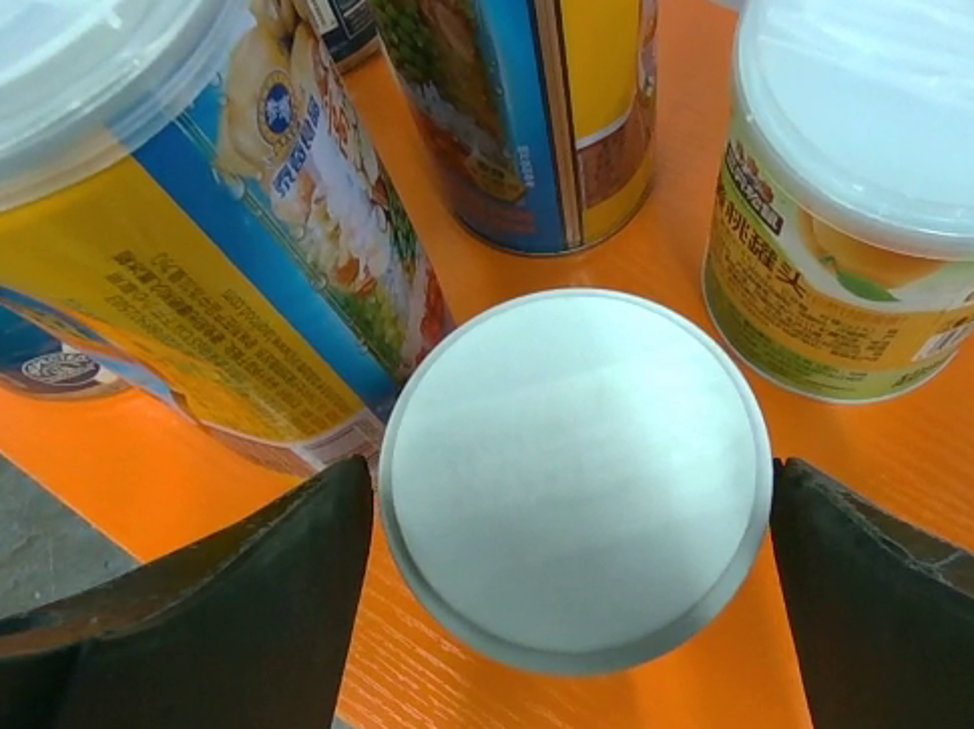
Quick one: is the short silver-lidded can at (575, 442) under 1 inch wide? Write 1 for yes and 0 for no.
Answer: 0
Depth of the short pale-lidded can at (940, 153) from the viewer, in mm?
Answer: 130 millimetres
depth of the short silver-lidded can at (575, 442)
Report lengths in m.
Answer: 0.129 metres
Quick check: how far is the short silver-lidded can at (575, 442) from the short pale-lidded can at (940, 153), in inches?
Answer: 3.1 inches
